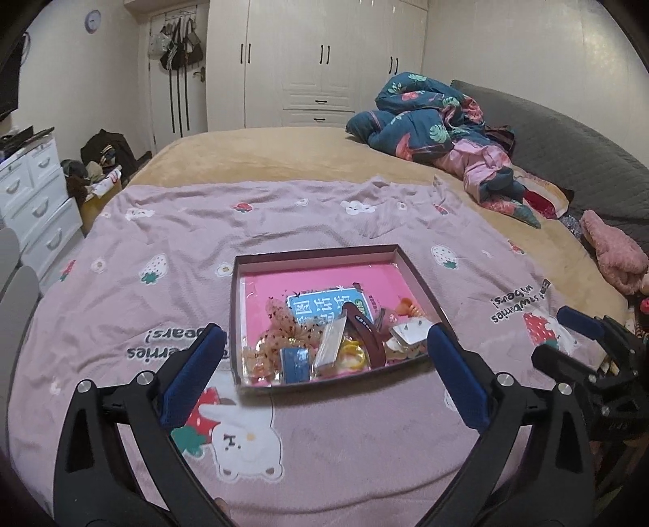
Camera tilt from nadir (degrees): 48
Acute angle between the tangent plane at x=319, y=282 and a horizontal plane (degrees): 3
